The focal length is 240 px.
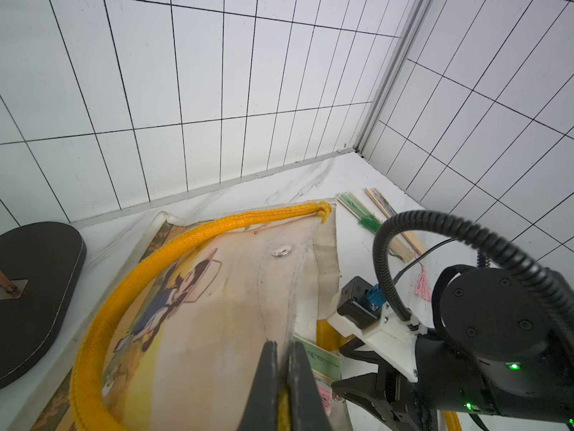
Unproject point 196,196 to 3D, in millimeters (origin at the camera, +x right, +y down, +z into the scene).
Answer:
(-192, -37, 504)

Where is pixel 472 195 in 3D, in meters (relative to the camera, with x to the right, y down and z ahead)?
(0.492, -0.050, 0.656)

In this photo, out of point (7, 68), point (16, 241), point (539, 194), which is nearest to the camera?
point (7, 68)

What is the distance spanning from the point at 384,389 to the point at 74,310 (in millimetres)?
380

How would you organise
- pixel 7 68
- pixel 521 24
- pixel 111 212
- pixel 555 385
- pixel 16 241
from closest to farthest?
pixel 555 385 → pixel 7 68 → pixel 16 241 → pixel 111 212 → pixel 521 24

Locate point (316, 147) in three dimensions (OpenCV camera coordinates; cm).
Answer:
(8.9, -18.8, 72.4)

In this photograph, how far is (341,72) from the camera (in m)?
0.596

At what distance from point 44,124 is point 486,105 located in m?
0.847

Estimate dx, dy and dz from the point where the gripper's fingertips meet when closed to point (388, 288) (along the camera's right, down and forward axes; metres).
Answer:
(0.076, -0.001, 0.082)

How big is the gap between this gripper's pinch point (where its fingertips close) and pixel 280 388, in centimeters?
2.1

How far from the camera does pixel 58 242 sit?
0.343m

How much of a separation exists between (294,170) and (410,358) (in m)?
0.495

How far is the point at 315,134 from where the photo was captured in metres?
0.682

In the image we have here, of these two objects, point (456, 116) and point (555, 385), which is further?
point (456, 116)

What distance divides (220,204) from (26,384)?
34.6cm

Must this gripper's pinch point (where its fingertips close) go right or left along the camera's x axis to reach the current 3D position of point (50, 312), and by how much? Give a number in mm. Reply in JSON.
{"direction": "left", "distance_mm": 287}

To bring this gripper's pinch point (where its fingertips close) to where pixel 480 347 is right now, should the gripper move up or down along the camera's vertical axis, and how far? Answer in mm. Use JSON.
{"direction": "down", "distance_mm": 26}

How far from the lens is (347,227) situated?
541mm

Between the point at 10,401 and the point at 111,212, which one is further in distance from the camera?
the point at 111,212

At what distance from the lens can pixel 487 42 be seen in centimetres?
55.3

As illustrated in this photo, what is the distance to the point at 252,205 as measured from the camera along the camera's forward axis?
0.521m

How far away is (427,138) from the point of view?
698 mm

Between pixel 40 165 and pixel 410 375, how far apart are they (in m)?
0.512

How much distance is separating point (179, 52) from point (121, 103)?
11.1 cm

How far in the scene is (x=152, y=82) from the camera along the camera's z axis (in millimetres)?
358

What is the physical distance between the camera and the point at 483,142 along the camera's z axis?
0.608 metres

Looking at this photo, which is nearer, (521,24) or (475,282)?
(475,282)
